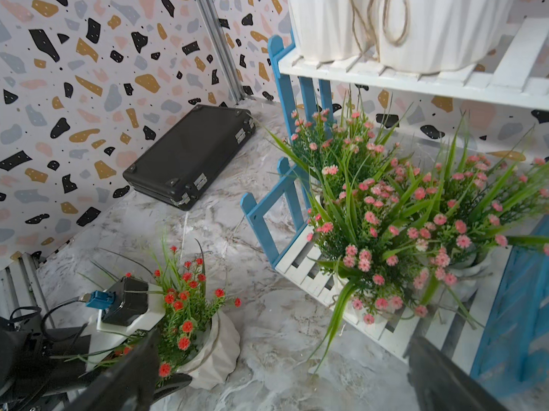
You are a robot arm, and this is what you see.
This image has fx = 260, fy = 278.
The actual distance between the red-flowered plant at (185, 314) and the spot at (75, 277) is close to 0.43 m.
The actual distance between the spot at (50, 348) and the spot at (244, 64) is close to 0.78 m.
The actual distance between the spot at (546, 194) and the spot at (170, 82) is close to 0.82 m.
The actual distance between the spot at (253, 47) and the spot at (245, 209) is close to 0.59 m.
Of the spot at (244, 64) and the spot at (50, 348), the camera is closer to the spot at (50, 348).
